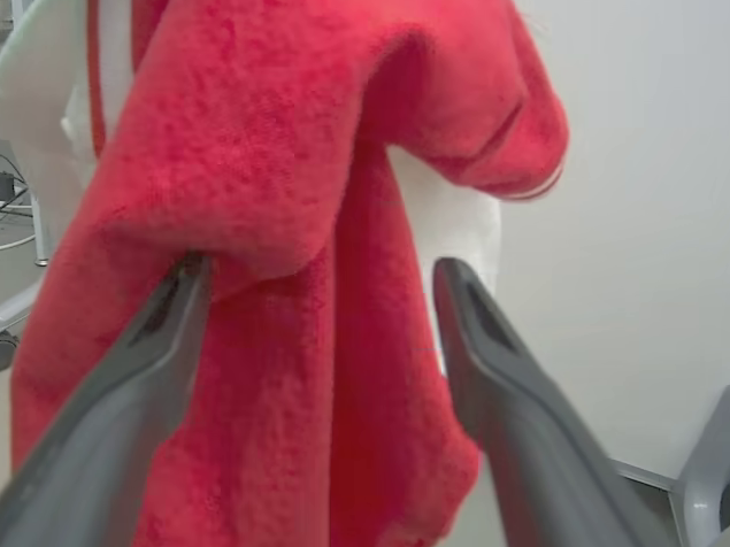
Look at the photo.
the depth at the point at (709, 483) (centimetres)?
69.6cm.

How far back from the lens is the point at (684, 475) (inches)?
28.0in.

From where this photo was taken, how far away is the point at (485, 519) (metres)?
0.717m.

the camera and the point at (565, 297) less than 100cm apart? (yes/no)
Yes.

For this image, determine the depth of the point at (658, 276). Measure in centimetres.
62.2cm.

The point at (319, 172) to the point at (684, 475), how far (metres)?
0.788m.

